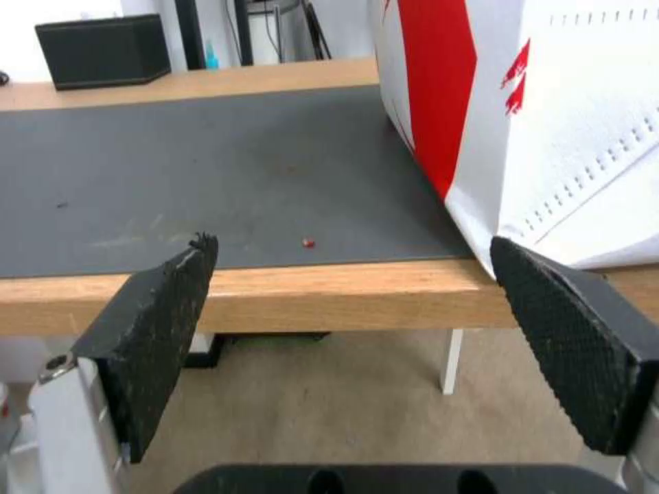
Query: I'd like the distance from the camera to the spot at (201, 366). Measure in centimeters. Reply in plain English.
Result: In this image, the depth of the spot at (201, 366) is roughly 118.0 centimeters.
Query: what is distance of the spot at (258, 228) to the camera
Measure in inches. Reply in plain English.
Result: The spot at (258, 228) has a depth from the camera of 10.3 inches.
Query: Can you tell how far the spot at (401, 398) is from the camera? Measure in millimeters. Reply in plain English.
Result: The spot at (401, 398) is at a depth of 1046 millimeters.
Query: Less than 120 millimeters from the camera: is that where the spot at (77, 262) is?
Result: no
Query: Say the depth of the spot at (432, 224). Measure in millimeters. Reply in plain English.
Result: Measured from the camera, the spot at (432, 224) is 254 millimeters away.
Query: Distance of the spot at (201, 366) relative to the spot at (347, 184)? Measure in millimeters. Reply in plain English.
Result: The segment joining the spot at (347, 184) and the spot at (201, 366) has a length of 1058 millimeters.
